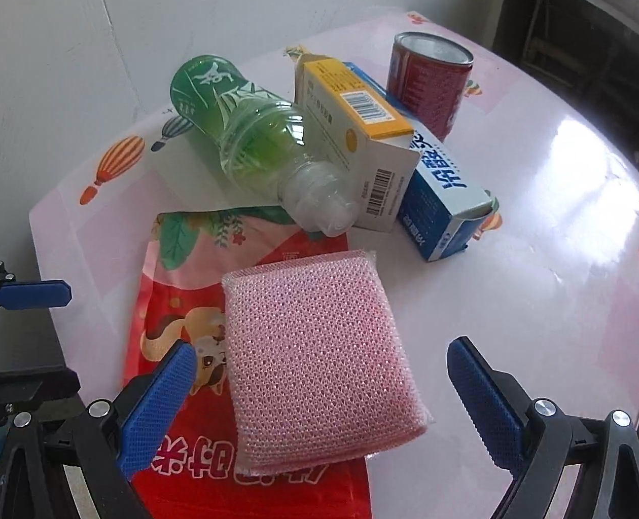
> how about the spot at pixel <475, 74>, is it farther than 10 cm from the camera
yes
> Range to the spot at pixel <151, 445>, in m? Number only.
0.07
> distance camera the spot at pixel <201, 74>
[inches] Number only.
8
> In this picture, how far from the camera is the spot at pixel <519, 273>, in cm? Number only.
18
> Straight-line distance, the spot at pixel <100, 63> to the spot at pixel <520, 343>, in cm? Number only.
50
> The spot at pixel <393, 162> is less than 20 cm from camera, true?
yes
